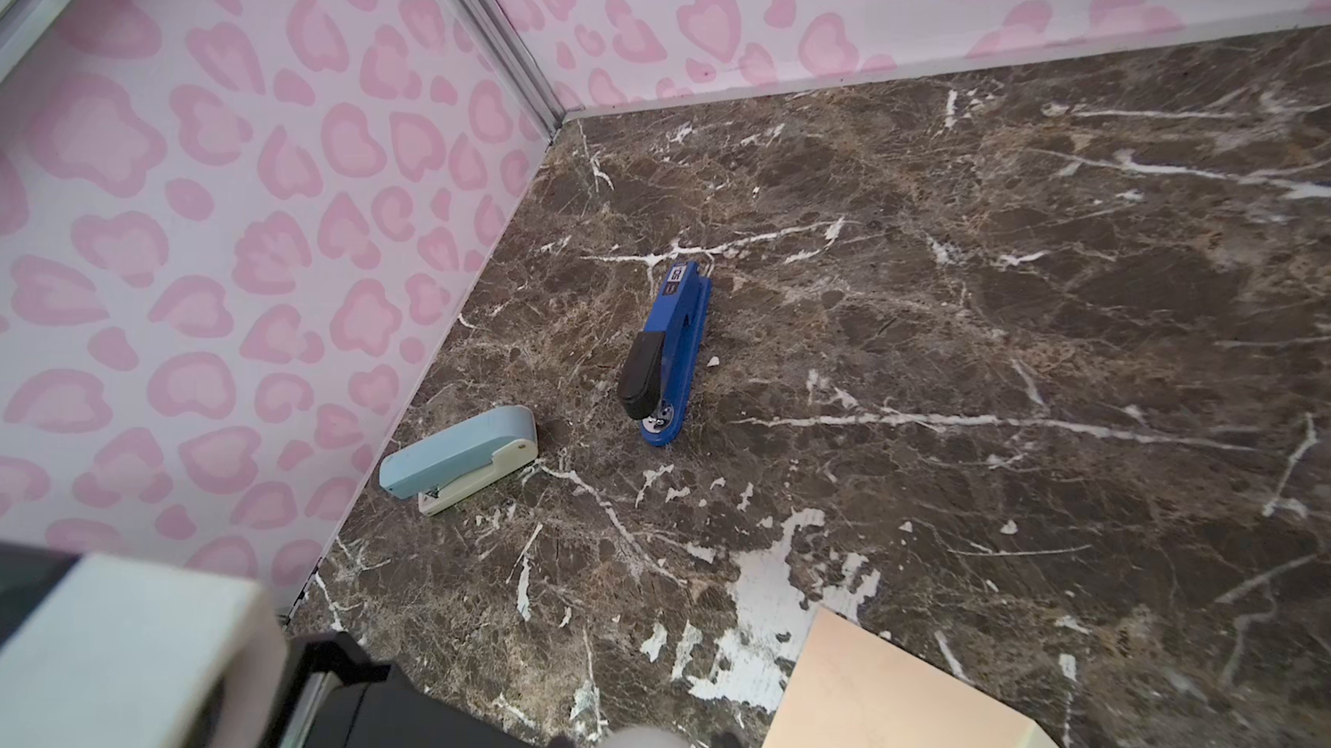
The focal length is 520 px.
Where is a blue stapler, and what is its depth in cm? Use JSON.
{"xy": [653, 387], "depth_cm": 39.7}
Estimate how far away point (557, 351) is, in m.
0.538
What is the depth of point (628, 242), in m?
0.552
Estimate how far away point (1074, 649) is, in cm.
26.4
